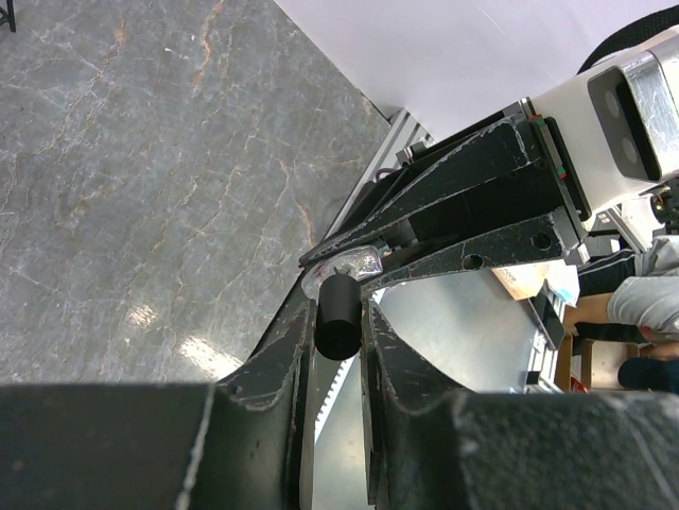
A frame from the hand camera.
The spot at (300, 327) closer than the spot at (219, 276)? yes
what depth is the spot at (47, 227) at 42.1 centimetres
I'd like the distance from the camera to the spot at (268, 50). 65.4 centimetres
Who's farther from the camera here, the spot at (223, 51) or the spot at (129, 311)? the spot at (223, 51)
What's the distance from my viewpoint to the spot at (39, 175)? 42.8 centimetres
